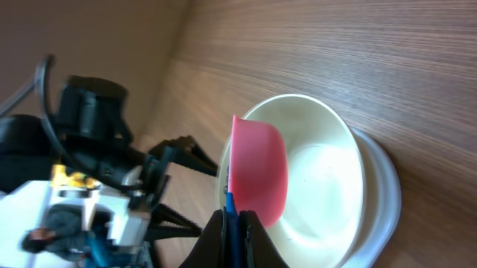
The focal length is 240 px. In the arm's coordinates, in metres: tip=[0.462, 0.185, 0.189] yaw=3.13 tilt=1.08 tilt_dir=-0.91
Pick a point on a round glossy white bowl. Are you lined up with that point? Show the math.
Round glossy white bowl: pixel (314, 231)
Where the gripper would land if lowered straight down: (394, 220)
Error right in the picture ≈ -0.070 m
Error up in the picture ≈ -0.012 m
Picture right, in the arm's axes = (cos(yaw), sin(yaw)) = (cos(3.13), sin(3.13)) = (-1.000, 0.012)
Picture up, in the arm's axes = (-sin(yaw), cos(yaw)) = (-0.012, -1.000)
Move = error right * picture right + error up * picture up = -0.070 * (-1.000, 0.012) + (-0.012) * (-0.012, -1.000) = (0.070, 0.011) m
New position = tip + move = (0.462, 0.185) + (0.070, 0.011) = (0.532, 0.196) m
Length of the move = sqrt(0.070^2 + 0.011^2) = 0.071 m
Lined up (within 0.02 m)? 0.071 >= 0.02, so no
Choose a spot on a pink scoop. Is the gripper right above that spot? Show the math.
Pink scoop: pixel (257, 167)
Where the gripper would land if lowered straight down: (394, 220)
Error right in the picture ≈ -0.014 m
Error up in the picture ≈ 0.027 m
Picture right, in the arm's axes = (cos(yaw), sin(yaw)) = (cos(3.13), sin(3.13)) = (-1.000, 0.012)
Picture up, in the arm's axes = (-sin(yaw), cos(yaw)) = (-0.012, -1.000)
Move = error right * picture right + error up * picture up = -0.014 * (-1.000, 0.012) + 0.027 * (-0.012, -1.000) = (0.014, -0.027) m
New position = tip + move = (0.462, 0.185) + (0.014, -0.027) = (0.476, 0.158) m
Length of the move = sqrt(0.014^2 + (-0.027)^2) = 0.030 m
Lined up (within 0.02 m)? 0.030 >= 0.02, so no
